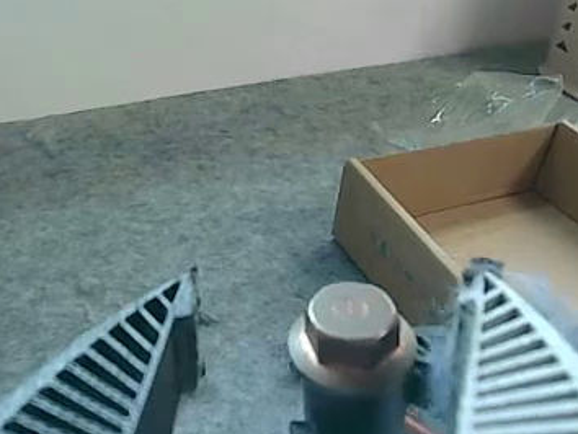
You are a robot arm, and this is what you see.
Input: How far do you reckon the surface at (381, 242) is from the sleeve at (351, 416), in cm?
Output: Best guess: 24.1 cm.
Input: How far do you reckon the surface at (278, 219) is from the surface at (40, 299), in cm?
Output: Best guess: 14.1 cm.
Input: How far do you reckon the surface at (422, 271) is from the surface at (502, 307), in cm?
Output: Best guess: 23.2 cm.
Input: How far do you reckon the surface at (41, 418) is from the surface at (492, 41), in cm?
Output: Best guess: 62.1 cm.
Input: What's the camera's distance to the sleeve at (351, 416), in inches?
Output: The depth is 4.9 in.
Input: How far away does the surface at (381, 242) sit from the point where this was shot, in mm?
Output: Depth: 362 mm.
